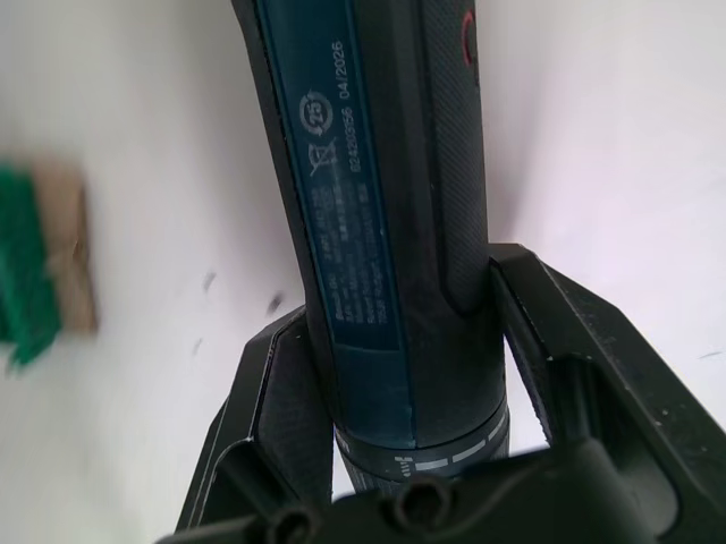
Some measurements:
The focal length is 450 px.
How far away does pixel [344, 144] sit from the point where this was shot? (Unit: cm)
6.4
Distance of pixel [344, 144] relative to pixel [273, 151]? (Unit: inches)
0.5
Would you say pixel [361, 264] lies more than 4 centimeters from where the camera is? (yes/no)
yes
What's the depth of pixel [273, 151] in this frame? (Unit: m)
0.069
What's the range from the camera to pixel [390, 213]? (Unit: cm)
6.7
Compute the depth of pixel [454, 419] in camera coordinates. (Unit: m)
0.082
